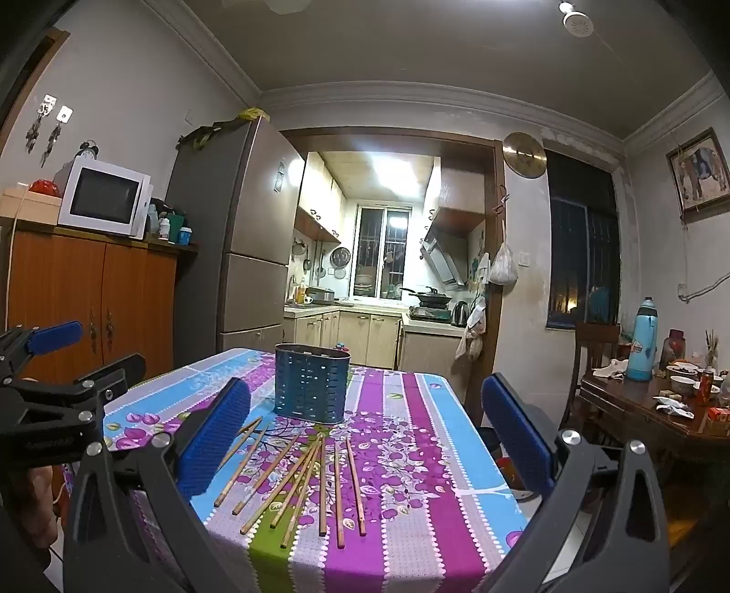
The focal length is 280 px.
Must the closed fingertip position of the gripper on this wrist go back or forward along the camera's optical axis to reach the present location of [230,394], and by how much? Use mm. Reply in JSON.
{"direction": "back", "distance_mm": 36}

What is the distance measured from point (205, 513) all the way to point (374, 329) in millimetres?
3225

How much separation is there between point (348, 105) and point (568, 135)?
1748 mm

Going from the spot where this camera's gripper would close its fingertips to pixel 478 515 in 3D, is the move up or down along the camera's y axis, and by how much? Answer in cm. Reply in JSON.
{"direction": "down", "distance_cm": 23.9}

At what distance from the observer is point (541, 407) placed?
1.560 m

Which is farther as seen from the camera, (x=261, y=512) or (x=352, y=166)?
(x=352, y=166)

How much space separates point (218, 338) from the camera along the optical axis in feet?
3.605

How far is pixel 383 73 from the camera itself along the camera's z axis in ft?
4.865

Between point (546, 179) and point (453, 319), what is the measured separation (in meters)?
1.318

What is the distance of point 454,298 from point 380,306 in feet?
4.251

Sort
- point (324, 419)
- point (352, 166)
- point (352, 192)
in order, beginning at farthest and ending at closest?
point (352, 192) → point (352, 166) → point (324, 419)

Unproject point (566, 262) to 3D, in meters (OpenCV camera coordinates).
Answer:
(1.406, -0.280, 1.589)

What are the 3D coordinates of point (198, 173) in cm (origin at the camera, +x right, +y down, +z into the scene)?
(-87.5, -66.9, 115.0)

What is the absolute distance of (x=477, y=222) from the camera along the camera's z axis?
6.837ft

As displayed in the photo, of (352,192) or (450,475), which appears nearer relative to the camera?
(450,475)

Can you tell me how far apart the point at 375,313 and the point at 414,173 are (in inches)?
67.61

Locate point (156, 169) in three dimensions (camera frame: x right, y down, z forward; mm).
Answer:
(-1155, -730, 1081)

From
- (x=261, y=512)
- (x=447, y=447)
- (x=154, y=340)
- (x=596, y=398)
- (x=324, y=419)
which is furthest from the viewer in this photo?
(x=154, y=340)

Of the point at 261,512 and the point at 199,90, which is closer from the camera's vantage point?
the point at 261,512

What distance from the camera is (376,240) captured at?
397.0cm

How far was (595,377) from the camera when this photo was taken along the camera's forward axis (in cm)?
83.0

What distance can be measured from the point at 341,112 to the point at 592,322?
2.437 metres

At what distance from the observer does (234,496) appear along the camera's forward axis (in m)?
0.257

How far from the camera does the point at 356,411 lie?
0.590m

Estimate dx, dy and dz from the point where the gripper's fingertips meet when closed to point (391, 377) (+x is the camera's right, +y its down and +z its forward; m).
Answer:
(0.077, 0.204, 0.746)

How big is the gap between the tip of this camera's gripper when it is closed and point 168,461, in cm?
9.4

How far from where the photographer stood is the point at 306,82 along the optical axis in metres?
1.606
